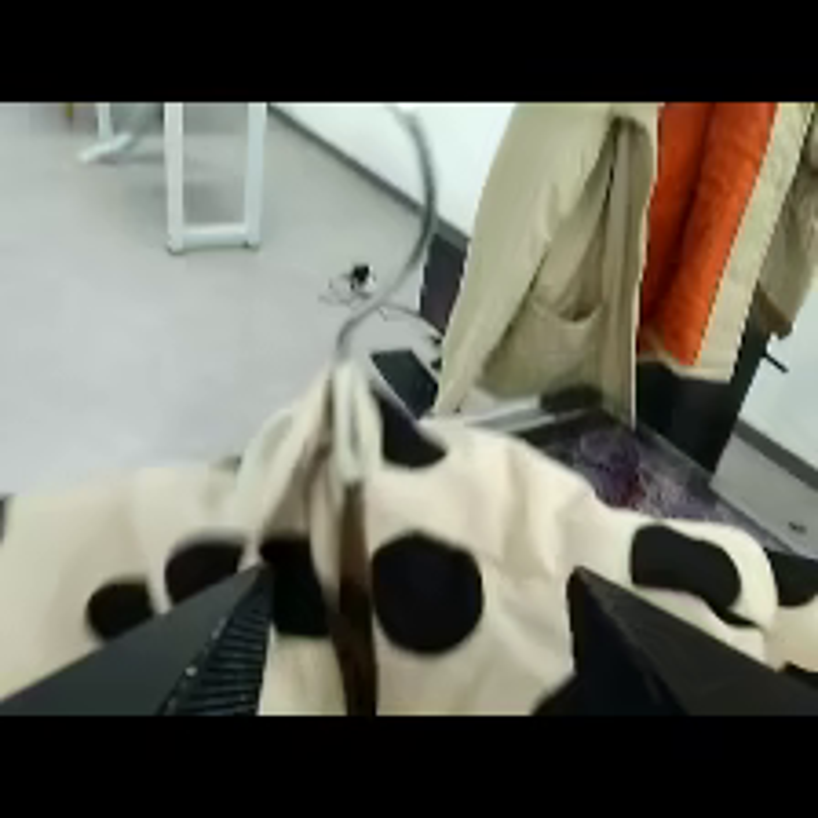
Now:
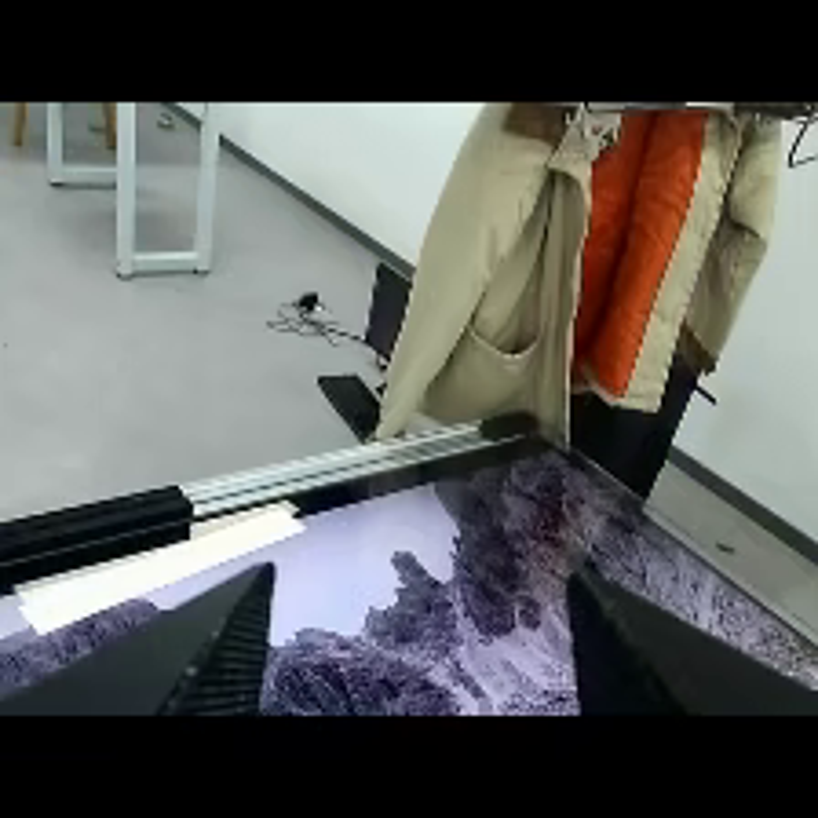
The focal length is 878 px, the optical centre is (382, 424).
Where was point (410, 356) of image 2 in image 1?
[466, 325]
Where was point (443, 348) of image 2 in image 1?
[501, 318]
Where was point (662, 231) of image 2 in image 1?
[735, 183]
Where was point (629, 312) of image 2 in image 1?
[699, 273]
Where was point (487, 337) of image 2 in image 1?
[548, 305]
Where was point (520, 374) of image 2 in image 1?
[582, 344]
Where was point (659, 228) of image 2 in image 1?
[731, 179]
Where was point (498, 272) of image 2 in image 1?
[559, 232]
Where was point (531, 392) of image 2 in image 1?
[594, 363]
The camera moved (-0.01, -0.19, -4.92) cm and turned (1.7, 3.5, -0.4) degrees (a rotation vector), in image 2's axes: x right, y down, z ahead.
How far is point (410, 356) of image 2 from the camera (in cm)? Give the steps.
Same point in image 1: (466, 325)
Lens distortion: small
Without the rotation = (466, 325) rotated by (-1.7, -3.5, 0.4) degrees = (413, 352)
Shift in y = 352 - 356 = -4 px, too small to triangulate
Estimated depth ≈ 107.7 cm
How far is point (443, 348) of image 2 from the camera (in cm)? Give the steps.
Same point in image 1: (501, 318)
Lens distortion: small
Without the rotation = (501, 318) rotated by (-1.7, -3.5, 0.4) degrees = (447, 346)
Shift in x = 447 - 443 = 4 px, too small to triangulate
Estimated depth ≈ 106.0 cm
